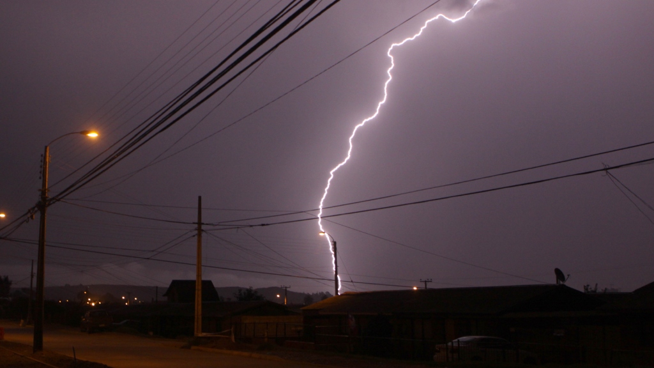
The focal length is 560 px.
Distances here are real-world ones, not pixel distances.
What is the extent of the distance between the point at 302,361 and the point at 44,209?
14140 mm

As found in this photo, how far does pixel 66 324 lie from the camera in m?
64.6

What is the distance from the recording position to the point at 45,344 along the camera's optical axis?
3070 centimetres

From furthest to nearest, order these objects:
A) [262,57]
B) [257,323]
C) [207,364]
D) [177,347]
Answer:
1. [257,323]
2. [177,347]
3. [207,364]
4. [262,57]

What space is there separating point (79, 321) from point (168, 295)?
14.5 meters

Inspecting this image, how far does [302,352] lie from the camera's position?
2231 cm

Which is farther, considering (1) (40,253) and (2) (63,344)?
(2) (63,344)

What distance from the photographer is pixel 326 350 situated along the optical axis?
26.3 m

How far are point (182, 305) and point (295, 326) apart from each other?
21516 millimetres

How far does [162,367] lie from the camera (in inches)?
715

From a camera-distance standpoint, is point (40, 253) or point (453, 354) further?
point (40, 253)

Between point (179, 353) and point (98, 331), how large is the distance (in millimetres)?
25418

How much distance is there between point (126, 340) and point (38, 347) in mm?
11229

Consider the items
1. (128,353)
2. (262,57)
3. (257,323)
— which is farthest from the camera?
(257,323)

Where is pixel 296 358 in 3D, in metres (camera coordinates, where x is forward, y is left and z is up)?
(20.31, 1.12, -6.30)

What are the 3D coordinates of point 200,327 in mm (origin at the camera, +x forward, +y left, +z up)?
(28203, 6351, -7182)

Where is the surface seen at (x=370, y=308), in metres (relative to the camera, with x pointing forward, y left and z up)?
(33.12, -2.57, -7.35)

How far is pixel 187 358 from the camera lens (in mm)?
21328

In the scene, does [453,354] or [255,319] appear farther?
[255,319]

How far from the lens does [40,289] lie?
24453mm

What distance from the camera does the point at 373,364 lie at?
59.7ft

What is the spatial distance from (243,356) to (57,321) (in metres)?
57.0

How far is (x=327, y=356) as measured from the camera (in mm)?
20766
